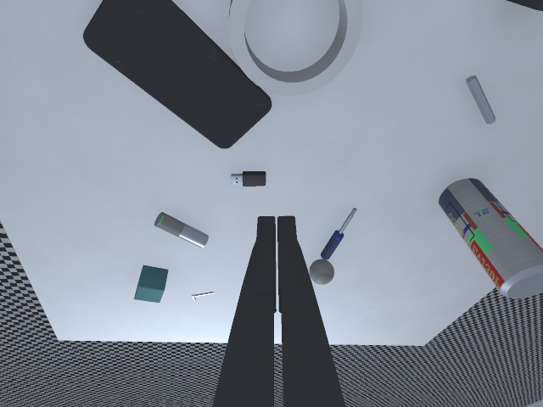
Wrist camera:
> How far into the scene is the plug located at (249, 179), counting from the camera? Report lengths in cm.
about 34.2 cm
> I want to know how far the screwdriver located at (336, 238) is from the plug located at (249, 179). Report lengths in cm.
about 14.9 cm
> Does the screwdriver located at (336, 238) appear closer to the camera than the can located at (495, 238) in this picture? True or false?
false
